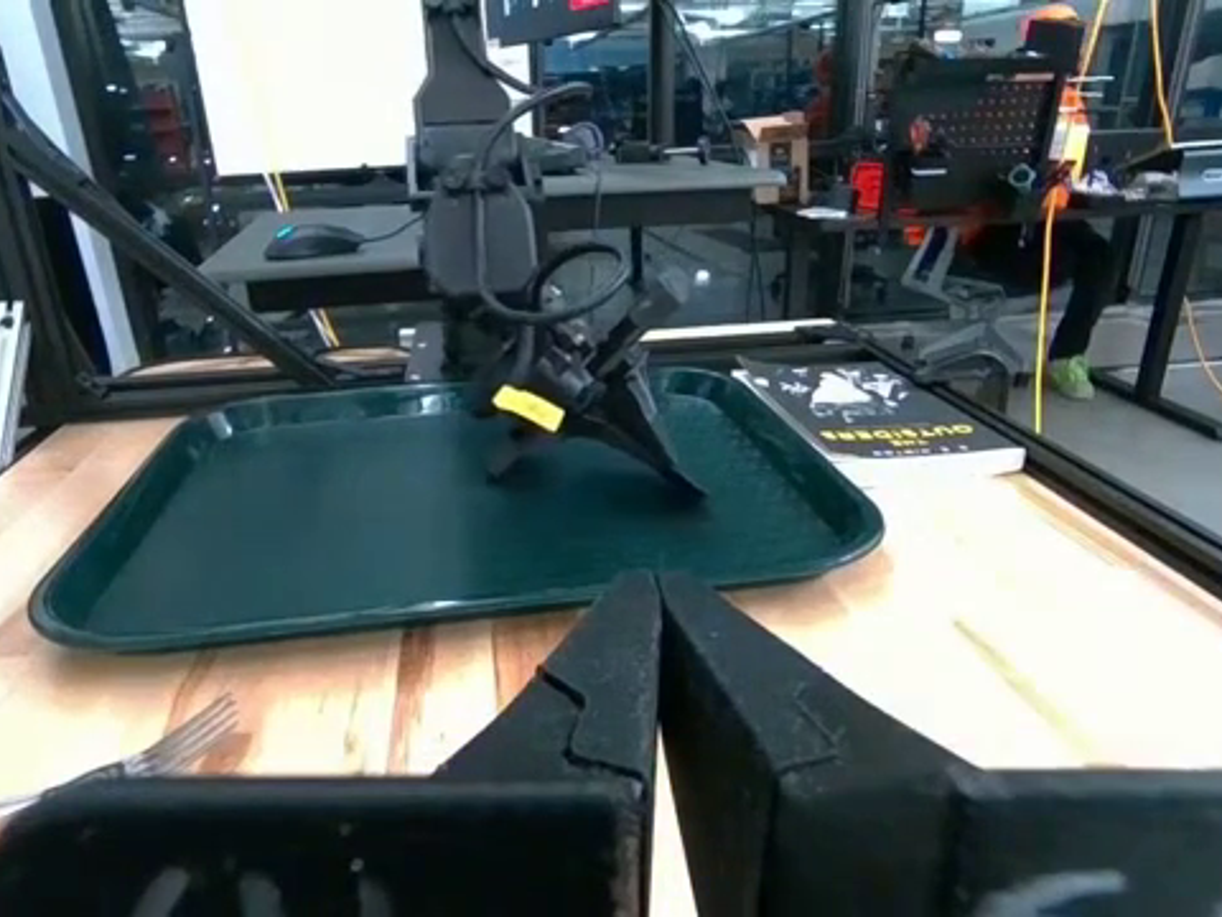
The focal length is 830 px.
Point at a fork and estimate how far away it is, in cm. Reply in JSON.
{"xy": [187, 742], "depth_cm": 34.7}
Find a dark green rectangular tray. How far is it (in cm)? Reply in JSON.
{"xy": [309, 518], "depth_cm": 52.6}
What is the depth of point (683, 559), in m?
0.47
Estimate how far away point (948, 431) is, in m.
0.59
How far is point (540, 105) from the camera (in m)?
0.52
